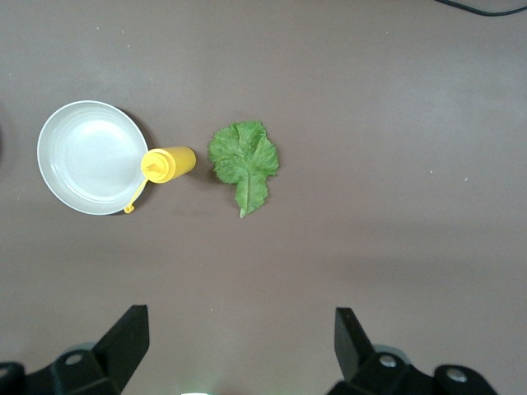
In the image, the sideways direction away from the yellow squeeze bottle for the gripper is right.
Toward the yellow squeeze bottle near x=169, y=163, the green lettuce leaf near x=244, y=160 needs a camera-frame move of 9 centimetres left, 2 centimetres down and 12 centimetres back.
